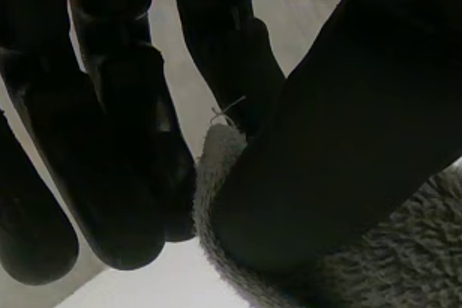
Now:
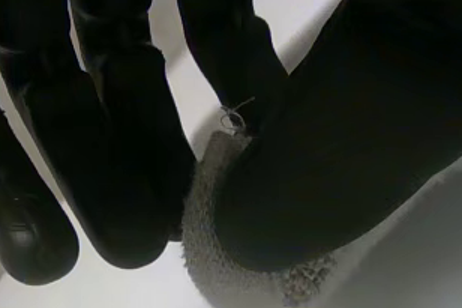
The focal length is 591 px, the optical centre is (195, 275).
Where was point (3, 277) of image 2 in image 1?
out of view
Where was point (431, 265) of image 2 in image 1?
out of view
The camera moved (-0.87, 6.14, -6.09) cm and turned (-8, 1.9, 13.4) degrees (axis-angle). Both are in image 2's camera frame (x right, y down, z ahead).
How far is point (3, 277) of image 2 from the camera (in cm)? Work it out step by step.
Same point in image 1: out of view, so can't triangulate
Depth ~ 71.8 cm
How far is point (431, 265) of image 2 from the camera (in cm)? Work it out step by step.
Same point in image 1: out of view, so can't triangulate
Depth ~ 28.3 cm
